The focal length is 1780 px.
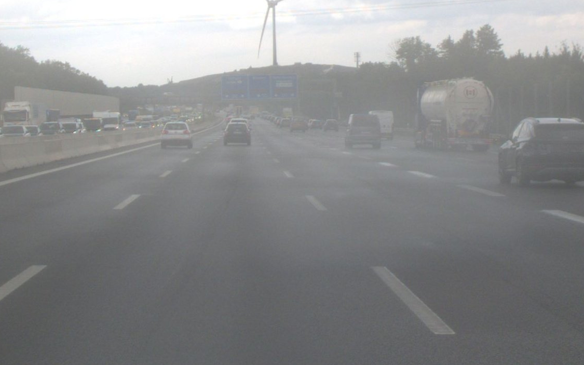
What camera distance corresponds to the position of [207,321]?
13150mm

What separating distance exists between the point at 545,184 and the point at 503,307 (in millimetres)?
25189

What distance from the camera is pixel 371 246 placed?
2088 cm

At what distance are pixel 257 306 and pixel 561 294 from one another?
8.84ft

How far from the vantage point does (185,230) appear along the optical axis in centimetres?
2397

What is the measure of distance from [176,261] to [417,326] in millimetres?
6238

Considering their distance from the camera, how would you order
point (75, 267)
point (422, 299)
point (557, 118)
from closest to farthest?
point (422, 299) → point (75, 267) → point (557, 118)

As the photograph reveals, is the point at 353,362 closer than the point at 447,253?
Yes

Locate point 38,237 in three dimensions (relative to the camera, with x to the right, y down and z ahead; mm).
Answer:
(-3189, 680, 22337)

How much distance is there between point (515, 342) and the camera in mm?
12160

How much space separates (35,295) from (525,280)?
4616mm

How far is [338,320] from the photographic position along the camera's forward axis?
1339 centimetres

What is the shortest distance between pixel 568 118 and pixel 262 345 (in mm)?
28217

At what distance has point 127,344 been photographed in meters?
11.8

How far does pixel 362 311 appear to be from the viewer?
1400 cm

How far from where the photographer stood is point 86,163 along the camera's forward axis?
5960cm

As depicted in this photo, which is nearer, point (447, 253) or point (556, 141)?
point (447, 253)

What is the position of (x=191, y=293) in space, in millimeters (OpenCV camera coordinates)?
(-862, 946, 15249)

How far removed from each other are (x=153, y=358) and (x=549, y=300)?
4.93 m

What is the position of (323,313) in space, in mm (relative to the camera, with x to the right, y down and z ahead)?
(242, 1002, 13712)

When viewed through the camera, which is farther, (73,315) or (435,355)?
(73,315)

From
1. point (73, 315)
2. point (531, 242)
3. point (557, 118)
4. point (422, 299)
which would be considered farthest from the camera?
point (557, 118)

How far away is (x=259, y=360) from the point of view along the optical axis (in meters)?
11.1
